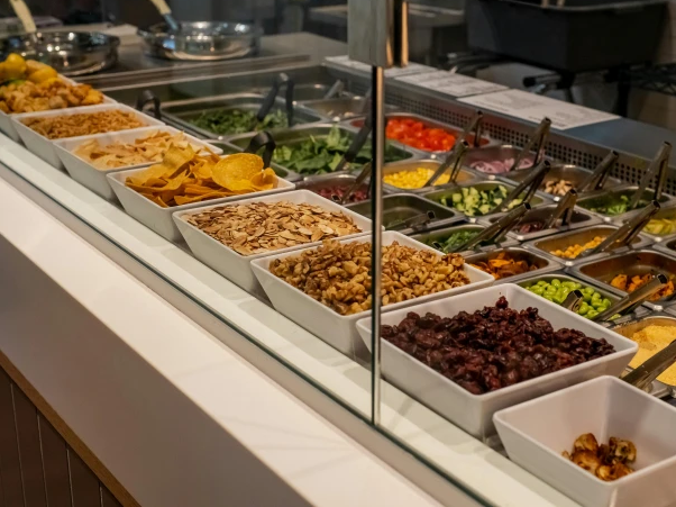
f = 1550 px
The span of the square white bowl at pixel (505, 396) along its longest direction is 0.30 meters.
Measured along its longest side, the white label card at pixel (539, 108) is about 0.29 meters.
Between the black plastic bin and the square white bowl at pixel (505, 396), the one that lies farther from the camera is the black plastic bin.
